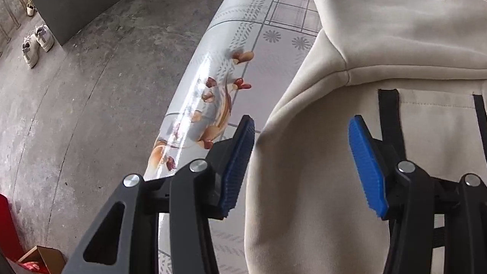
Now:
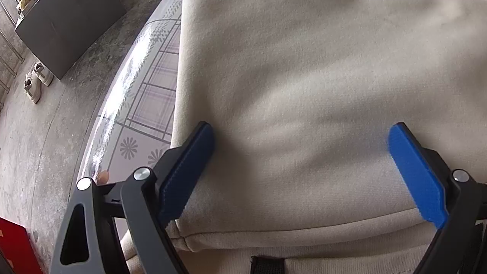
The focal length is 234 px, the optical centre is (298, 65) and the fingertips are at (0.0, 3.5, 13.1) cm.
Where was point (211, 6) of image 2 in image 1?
out of view
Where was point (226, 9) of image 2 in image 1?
out of view
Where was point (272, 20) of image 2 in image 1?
out of view
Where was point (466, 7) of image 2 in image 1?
out of view
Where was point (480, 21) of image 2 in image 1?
[466, 3]
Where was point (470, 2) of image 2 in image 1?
out of view
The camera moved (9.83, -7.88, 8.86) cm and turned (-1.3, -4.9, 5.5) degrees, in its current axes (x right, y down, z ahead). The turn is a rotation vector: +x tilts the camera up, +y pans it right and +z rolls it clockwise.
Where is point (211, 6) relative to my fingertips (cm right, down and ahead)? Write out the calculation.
In image 1: out of view, so can't triangulate
Depth by eye ≈ 13.7 cm
Right of the camera ≈ -5.4 cm
Down from the camera ≈ -3.7 cm
Offset = (right, down, depth) - fingertips = (-5.4, -3.7, 13.7) - (0.0, 3.5, 13.1) = (-5.4, -7.2, 0.6) cm
If I closed now, would that point be between the fingertips? no
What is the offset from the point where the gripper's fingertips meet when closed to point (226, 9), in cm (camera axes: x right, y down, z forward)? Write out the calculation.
In image 1: out of view, so can't triangulate
Depth by eye ≈ 13.7 cm
Right of the camera ≈ -4.5 cm
Down from the camera ≈ -3.4 cm
Offset = (right, down, depth) - fingertips = (-4.5, -3.4, 13.7) - (0.0, 3.5, 13.1) = (-4.5, -6.9, 0.6) cm
If I closed now, would that point be between the fingertips? no
